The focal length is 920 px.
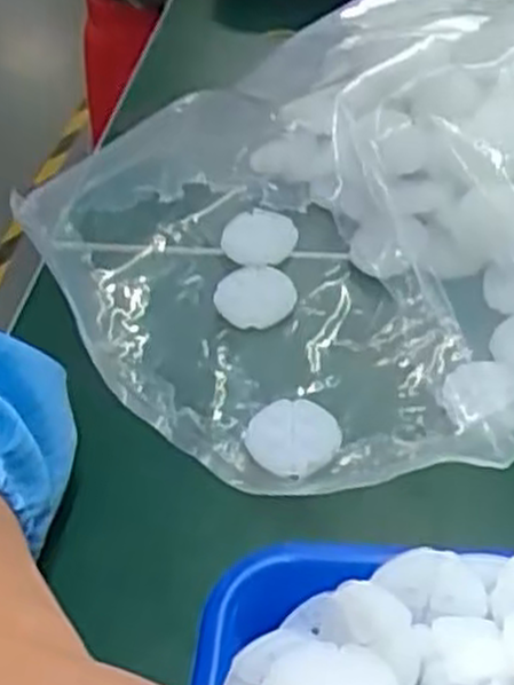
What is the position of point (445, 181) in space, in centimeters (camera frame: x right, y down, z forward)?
(9.4, -8.0, 46.1)

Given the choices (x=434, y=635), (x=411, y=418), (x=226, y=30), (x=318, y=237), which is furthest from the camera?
(x=226, y=30)

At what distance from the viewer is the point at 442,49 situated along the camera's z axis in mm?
414

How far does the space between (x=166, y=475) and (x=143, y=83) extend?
41.6 centimetres

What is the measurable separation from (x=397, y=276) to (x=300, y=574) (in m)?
0.19

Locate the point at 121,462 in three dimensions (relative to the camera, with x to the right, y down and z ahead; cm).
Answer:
(-5.7, 5.1, 38.6)

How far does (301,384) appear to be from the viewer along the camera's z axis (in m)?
0.40

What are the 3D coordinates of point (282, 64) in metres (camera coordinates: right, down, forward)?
(0.014, -0.149, 0.508)

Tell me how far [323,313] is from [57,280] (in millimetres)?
126

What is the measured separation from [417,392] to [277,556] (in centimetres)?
11.7

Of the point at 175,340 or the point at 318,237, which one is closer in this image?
the point at 175,340

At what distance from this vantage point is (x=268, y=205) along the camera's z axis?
50.0 cm

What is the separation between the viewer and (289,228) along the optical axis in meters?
0.47

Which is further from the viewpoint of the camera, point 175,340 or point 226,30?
point 226,30

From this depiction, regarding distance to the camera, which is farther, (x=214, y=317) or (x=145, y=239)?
(x=145, y=239)

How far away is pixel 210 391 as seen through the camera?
0.40 m

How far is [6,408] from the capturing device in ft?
1.03

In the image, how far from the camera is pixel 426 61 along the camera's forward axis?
0.43 meters

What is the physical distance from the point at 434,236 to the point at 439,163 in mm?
43

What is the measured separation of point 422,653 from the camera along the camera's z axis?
26.2 cm

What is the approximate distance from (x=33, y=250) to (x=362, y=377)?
167mm

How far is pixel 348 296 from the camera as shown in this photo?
17.26 inches

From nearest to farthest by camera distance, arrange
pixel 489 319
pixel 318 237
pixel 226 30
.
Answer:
pixel 489 319
pixel 318 237
pixel 226 30
